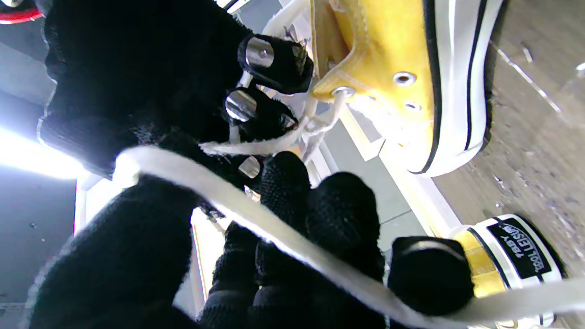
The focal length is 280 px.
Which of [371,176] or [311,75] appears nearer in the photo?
[311,75]

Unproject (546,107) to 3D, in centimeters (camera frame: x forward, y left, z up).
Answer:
(11.2, -10.2, 2.3)

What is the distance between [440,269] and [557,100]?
0.293ft

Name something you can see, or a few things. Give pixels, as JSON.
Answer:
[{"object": "lace", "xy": [290, 232]}]

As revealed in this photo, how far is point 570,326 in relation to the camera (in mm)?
187

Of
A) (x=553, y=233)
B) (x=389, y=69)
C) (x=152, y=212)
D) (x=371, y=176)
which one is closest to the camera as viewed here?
(x=152, y=212)

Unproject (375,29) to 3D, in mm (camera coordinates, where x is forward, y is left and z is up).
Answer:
(98, -29, 47)

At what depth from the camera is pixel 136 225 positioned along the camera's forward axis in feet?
0.199

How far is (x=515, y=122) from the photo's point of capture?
0.457ft

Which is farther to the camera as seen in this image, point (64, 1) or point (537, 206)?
point (537, 206)

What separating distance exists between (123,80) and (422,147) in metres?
0.159

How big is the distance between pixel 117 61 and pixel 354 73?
0.101 metres

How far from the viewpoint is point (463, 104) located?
0.130m

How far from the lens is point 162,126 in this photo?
13.7cm

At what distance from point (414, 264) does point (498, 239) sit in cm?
17.0

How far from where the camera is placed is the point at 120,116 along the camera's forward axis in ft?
0.410

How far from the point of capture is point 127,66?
0.123m

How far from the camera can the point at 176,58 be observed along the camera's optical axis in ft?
0.434
